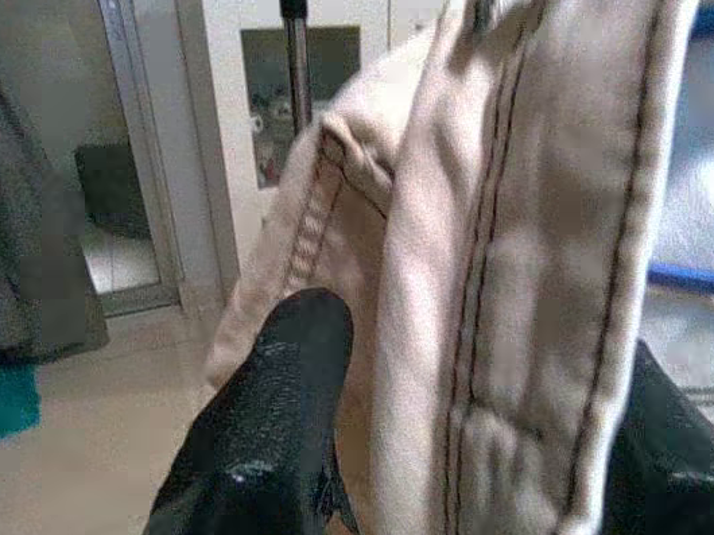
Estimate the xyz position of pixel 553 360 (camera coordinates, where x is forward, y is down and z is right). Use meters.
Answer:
(0.065, 0.011, 0.024)

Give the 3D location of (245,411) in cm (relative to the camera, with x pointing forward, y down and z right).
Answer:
(6.6, 1.7, -1.3)

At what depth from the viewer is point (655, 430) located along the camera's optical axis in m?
0.060

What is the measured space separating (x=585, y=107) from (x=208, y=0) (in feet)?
3.276

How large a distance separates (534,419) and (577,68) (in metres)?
0.046

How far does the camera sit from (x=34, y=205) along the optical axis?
43.79 inches

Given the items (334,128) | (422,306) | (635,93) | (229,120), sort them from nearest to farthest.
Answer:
1. (635,93)
2. (422,306)
3. (334,128)
4. (229,120)

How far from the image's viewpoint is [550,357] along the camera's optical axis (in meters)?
0.066

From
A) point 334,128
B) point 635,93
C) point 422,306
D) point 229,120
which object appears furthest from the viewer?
point 229,120

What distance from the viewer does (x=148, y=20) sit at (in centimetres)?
117.3

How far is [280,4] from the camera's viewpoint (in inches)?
19.10

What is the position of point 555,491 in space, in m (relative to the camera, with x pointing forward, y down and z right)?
(0.062, 0.026, 0.023)

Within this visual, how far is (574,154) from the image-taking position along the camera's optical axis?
6.8cm

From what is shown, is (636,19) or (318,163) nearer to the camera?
(636,19)

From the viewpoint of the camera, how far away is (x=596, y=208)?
0.063m

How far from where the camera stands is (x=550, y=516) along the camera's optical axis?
2.42 inches

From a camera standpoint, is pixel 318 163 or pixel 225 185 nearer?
pixel 318 163

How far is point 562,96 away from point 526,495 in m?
0.052

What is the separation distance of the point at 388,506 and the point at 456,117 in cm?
6.6

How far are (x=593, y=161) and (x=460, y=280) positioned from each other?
2.8 centimetres

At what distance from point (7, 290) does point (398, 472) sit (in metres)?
1.264

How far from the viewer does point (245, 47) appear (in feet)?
3.235

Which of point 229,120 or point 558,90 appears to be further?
point 229,120
